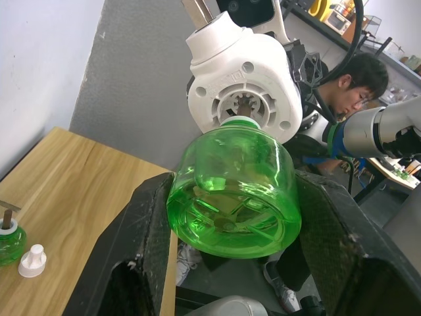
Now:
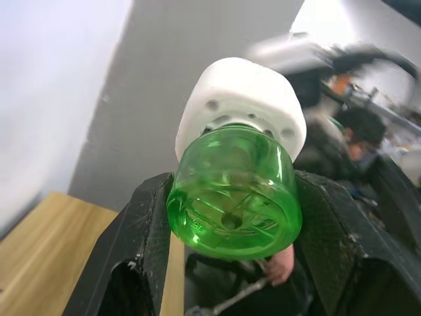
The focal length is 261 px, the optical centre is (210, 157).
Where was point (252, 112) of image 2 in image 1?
moved
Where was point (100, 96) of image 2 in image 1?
[97, 32]
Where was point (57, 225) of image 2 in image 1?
[62, 159]
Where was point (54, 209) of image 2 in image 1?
[58, 143]
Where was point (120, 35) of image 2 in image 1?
out of view
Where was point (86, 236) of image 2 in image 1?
[90, 170]
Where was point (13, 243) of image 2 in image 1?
[22, 172]
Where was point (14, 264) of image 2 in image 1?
[25, 191]
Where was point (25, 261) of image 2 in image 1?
[35, 188]
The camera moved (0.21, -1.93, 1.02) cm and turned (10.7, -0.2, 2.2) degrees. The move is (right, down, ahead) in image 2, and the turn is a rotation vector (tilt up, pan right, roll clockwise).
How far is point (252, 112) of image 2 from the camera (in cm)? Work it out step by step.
Match in image 1: it moved, so can't triangulate
Estimated depth ≈ 10.5 cm
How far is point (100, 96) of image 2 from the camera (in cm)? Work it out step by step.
Match in image 1: (97, 32)
Lens distortion: small
With the camera's turn undone = (97, 32) rotated by (-10.7, 0.2, -2.2) degrees = (102, 92)
Shift in y = 92 - 96 = -4 px, too small to triangulate
Estimated depth ≈ 67.7 cm
